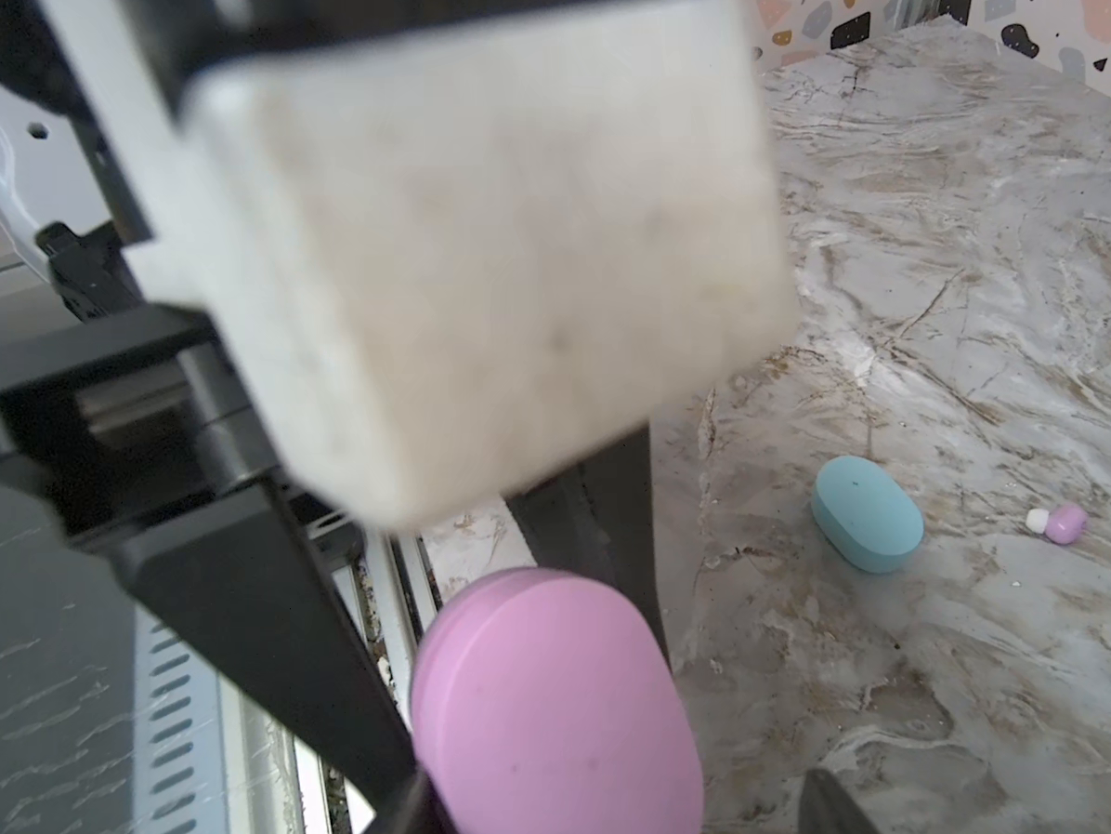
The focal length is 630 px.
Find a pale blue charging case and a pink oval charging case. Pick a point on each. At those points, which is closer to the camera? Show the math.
Pale blue charging case: at (869, 519), depth ≈ 31.2 cm
Pink oval charging case: at (554, 736), depth ≈ 9.4 cm
Comparison: 9.4 < 31.2
Closer: pink oval charging case
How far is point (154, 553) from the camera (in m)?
0.08
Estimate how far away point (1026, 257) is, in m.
0.46
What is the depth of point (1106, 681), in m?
0.29
